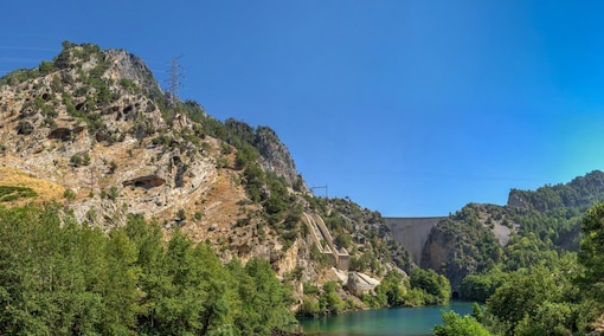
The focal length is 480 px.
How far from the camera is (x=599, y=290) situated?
28.2 meters

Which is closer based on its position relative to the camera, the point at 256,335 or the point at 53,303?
the point at 53,303

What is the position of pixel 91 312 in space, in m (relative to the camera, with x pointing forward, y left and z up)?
(33.99, 14.61, -10.07)

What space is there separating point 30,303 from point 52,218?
319 inches

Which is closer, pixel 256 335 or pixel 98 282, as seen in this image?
pixel 98 282

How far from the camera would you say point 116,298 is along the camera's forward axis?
37.3 m

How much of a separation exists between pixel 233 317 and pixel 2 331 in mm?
26240

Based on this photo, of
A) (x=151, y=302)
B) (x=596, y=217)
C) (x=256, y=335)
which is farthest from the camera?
(x=256, y=335)

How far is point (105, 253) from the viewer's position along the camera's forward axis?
40.3 m

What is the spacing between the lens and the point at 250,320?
186 ft

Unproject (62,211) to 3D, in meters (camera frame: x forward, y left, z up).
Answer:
(74.45, 36.64, -6.58)

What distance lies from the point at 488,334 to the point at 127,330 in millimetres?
28596

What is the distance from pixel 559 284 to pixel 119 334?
40386 millimetres

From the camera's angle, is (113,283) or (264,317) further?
(264,317)

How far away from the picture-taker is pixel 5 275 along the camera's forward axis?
30.8m

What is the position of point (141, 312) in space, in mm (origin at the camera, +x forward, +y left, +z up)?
(43548, 14300, -12911)

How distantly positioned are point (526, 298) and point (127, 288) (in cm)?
3214

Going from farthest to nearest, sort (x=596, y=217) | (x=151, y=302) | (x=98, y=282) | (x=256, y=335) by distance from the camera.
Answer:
(x=256, y=335) → (x=151, y=302) → (x=98, y=282) → (x=596, y=217)

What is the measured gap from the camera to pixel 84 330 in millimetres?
34430

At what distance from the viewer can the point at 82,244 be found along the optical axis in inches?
1492

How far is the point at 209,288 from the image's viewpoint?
5081 centimetres

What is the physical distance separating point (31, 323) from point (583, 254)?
3464 cm

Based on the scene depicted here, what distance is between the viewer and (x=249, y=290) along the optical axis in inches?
2388
